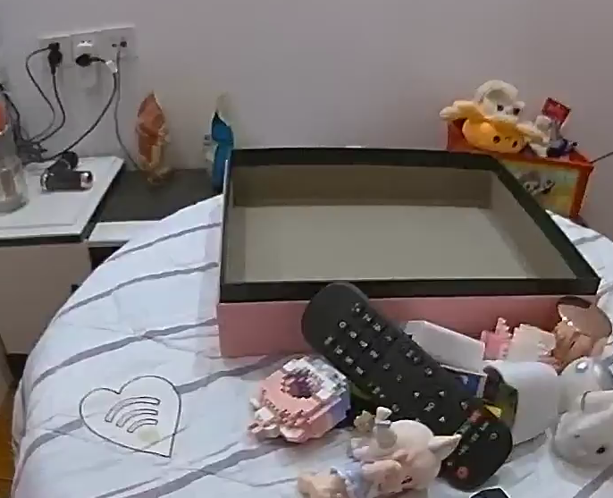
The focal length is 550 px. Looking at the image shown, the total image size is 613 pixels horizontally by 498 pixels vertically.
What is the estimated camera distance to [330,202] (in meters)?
0.565

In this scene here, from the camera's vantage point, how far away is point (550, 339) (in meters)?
0.346

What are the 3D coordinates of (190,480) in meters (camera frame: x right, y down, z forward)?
(-0.062, 0.127, 0.279)

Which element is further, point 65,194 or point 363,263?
point 65,194

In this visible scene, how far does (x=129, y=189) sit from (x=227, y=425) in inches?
42.53

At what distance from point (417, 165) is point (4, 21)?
117.4cm

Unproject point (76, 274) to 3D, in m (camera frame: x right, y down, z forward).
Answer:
(-0.497, 0.046, 1.125)

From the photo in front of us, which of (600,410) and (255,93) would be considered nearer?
(600,410)

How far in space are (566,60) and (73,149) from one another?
4.350 feet

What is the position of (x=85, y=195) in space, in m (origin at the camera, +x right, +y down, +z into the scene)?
(-0.500, -0.134, 1.191)

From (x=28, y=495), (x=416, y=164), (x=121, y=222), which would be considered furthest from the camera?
(x=121, y=222)

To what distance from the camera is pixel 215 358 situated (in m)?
0.368

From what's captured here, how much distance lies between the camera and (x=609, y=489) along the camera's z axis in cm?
27.9

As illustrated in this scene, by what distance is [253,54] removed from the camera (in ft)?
4.223

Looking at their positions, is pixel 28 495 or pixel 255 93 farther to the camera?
pixel 255 93

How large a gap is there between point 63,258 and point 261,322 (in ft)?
2.904

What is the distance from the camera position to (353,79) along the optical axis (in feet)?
4.365

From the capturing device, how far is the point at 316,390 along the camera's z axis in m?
0.317

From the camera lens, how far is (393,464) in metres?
0.256

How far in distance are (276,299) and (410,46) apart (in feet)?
3.663

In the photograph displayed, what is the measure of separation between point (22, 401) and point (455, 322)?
0.328 metres

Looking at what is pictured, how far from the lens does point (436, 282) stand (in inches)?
14.10

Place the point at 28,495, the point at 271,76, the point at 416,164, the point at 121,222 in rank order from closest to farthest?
the point at 28,495
the point at 416,164
the point at 121,222
the point at 271,76
